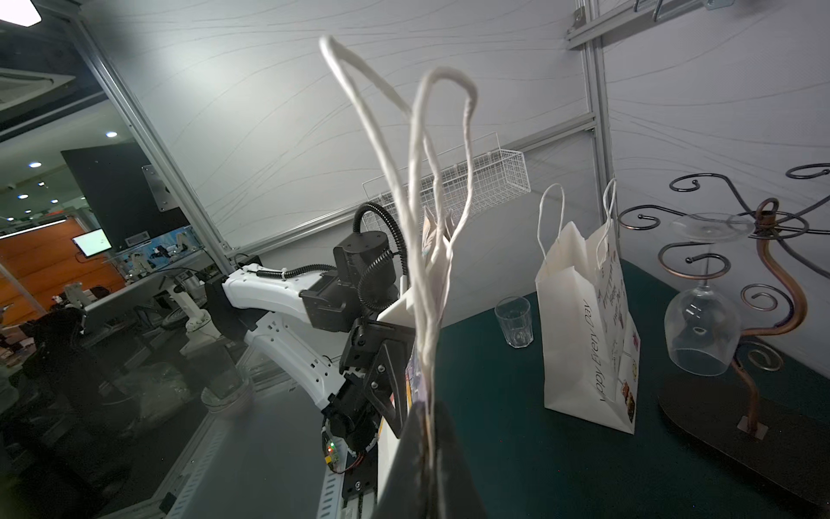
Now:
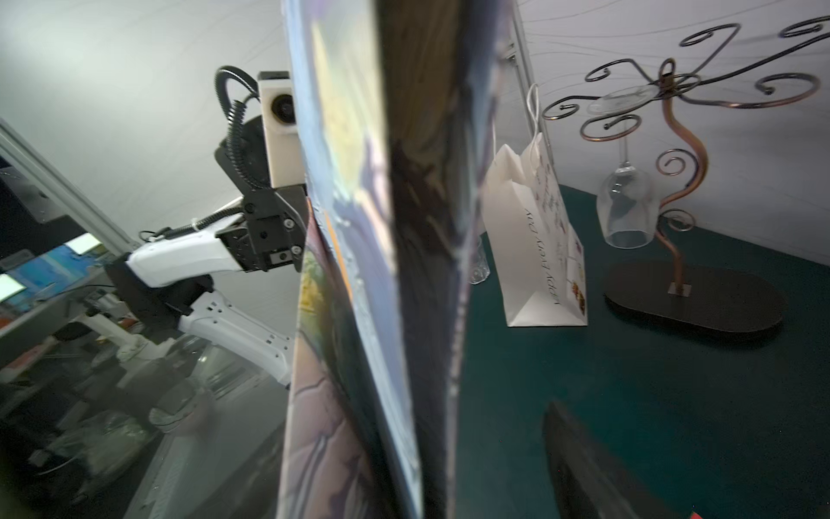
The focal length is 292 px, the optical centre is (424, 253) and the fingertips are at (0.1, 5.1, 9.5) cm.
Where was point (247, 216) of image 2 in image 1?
[330, 281]
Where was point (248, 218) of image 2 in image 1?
[330, 284]
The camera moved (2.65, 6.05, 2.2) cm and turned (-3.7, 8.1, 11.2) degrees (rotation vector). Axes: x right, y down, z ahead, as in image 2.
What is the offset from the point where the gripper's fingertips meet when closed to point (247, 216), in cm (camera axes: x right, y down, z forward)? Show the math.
Match in image 1: (330, 281)
Lens distortion: small
Corrected for the turn = (330, 281) rotated by (3.7, -8.1, -11.2) degrees = (289, 286)
Disparity in y = 286 - 216 = 70 px
Pixels from centre = 286 - 253 = 33 px
Depth = (focal length * move down - pixels from centre * move ahead) / disparity = (292 * 6.05 - 33 * 2.2) / 70 = (1766.6 - 72.6) / 70 = 1694 / 70 = 24.2 cm
Right of the camera ~ -14.7 cm
Down from the camera ~ -2.9 cm
From the fingertips = (right, down, depth) - fingertips = (-14.7, -2.9, 24.2) - (0.1, 5.1, 9.5) = (-14.8, -8.0, 14.7) cm
Between the fingers? no
